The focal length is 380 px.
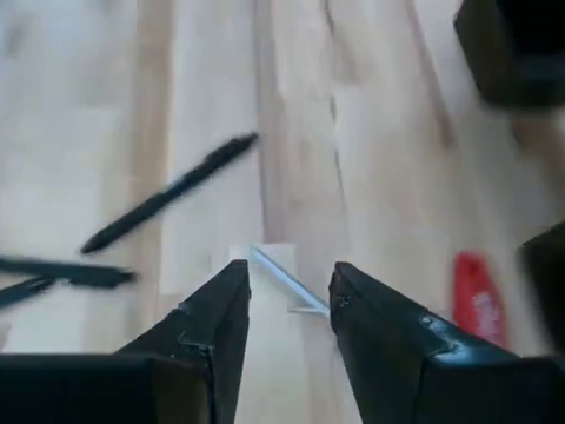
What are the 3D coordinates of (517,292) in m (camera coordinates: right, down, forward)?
(0.149, 0.052, 0.253)

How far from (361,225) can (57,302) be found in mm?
202

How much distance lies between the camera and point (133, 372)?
0.113 ft

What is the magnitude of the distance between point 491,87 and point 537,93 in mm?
24

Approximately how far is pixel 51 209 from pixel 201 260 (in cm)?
11.2

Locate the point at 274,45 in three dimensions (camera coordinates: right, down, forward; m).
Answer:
(-0.007, -0.144, 0.330)

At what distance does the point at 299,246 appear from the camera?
254 mm

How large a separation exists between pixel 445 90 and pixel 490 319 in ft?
0.611

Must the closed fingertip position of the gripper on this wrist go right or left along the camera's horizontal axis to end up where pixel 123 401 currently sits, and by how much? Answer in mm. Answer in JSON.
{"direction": "left", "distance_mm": 18}

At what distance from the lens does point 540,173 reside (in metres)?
0.294

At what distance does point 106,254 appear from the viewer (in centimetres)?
24.0

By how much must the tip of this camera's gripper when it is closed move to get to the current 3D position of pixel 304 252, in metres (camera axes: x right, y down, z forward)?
(0.011, 0.007, 0.143)

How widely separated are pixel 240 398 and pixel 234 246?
3.58 inches

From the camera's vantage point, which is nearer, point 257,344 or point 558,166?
point 257,344

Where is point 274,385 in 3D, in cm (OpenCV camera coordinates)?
(-0.5, 9.9, 21.7)

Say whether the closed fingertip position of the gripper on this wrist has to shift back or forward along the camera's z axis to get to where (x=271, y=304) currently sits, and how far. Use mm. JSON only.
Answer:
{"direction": "forward", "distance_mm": 127}

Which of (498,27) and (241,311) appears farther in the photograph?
(498,27)

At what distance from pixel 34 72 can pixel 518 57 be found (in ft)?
1.128

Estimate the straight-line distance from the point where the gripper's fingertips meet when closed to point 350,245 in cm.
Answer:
15.4

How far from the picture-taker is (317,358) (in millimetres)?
225

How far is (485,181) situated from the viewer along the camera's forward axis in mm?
287

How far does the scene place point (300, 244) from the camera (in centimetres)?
25.5

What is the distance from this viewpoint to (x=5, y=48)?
309 millimetres

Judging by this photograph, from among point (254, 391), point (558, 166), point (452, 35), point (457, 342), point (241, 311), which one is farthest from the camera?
point (452, 35)

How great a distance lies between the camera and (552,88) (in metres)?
0.226

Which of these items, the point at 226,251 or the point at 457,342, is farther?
the point at 226,251

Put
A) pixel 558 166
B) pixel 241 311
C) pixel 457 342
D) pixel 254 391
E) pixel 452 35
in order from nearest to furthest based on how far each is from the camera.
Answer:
pixel 457 342
pixel 241 311
pixel 254 391
pixel 558 166
pixel 452 35
